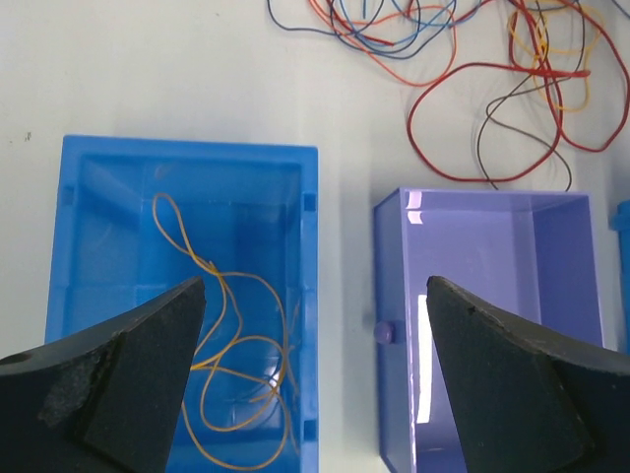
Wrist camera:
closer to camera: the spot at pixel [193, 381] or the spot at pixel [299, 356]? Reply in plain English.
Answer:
In the comparison between the spot at pixel [193, 381] and the spot at pixel [299, 356], the closer to the camera is the spot at pixel [299, 356].
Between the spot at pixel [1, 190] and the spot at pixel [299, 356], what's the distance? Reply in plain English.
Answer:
The direct distance between the spot at pixel [1, 190] and the spot at pixel [299, 356] works out to 28.8 centimeters.
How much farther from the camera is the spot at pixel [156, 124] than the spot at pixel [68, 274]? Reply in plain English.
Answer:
The extra depth of the spot at pixel [156, 124] over the spot at pixel [68, 274] is 12.7 centimeters.
